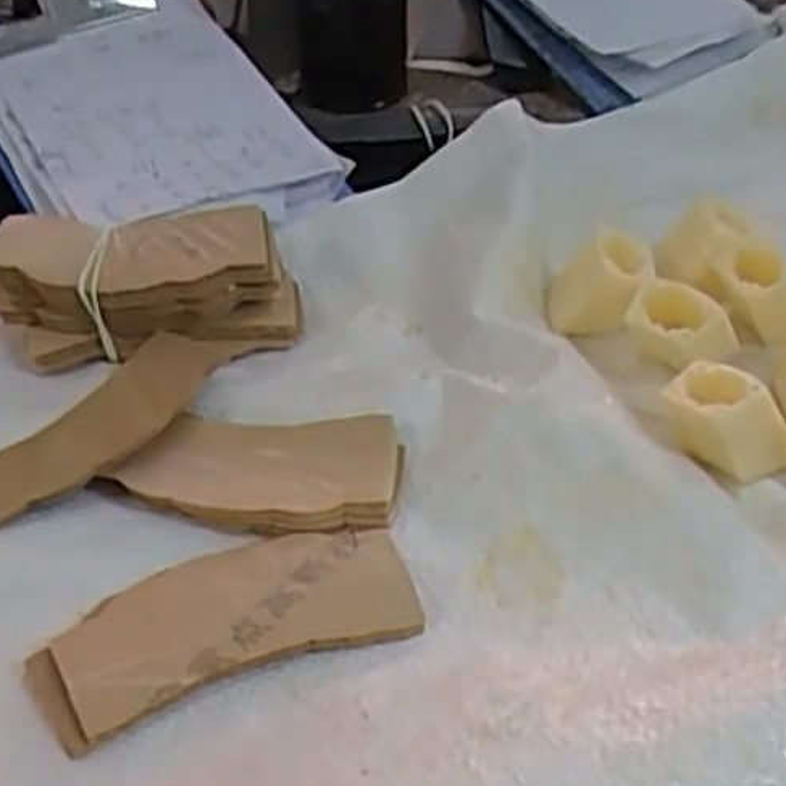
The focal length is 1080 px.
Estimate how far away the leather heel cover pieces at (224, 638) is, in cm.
34.4
